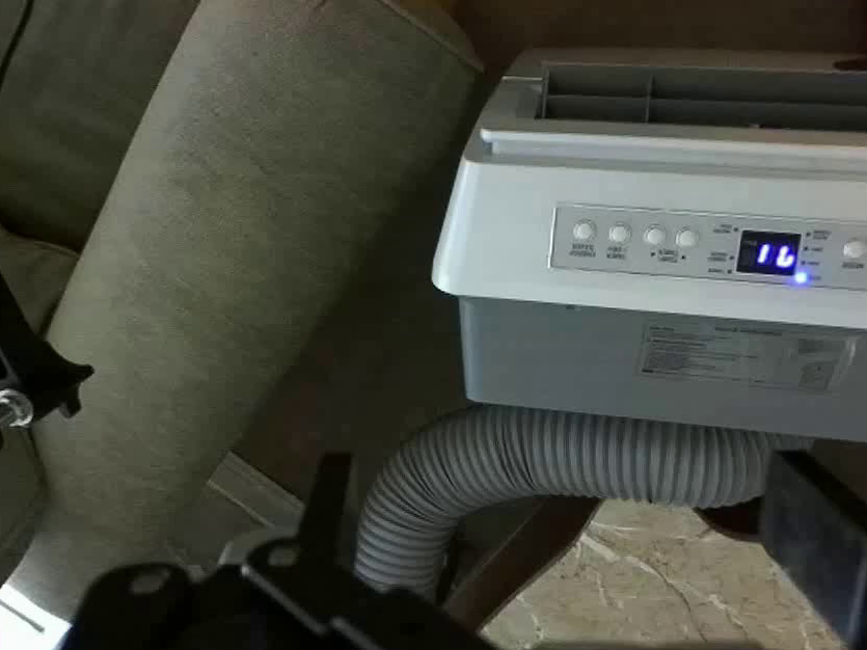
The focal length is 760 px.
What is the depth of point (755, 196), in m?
0.543
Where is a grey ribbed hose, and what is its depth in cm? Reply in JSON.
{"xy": [492, 455], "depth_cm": 93.0}
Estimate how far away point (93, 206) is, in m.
1.057
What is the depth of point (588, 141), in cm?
56.2
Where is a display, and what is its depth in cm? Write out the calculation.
Position in the image: (769, 250)
Edge pixels: (739, 251), (797, 255)
Size in the image = sqrt((797 - 739)^2 + (255 - 251)^2) = 58 px
Real size: about 4.1 cm
Distance from the camera = focal length * real size / size in the image = 760 * 4.1 / 58 = 53.7 cm
